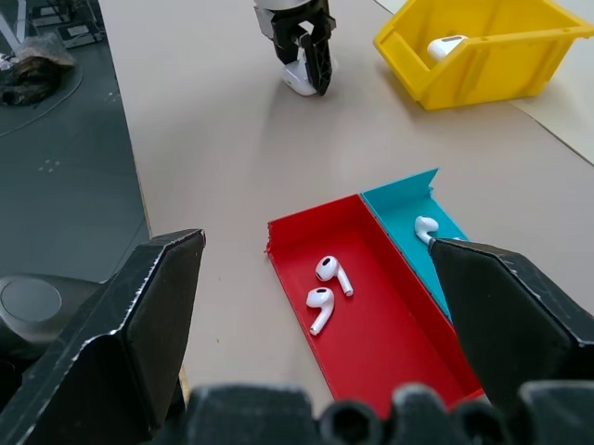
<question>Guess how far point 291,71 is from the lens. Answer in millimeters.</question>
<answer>Roughly 403 mm.</answer>
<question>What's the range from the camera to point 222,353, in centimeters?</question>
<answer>Close to 23.1 cm.</answer>
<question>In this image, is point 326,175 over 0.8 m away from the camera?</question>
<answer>no</answer>
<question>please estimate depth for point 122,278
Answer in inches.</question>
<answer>Around 2.6 in.</answer>
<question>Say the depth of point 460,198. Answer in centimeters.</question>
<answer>Depth: 31.2 cm.</answer>
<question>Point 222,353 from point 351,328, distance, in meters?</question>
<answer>About 0.085 m.</answer>
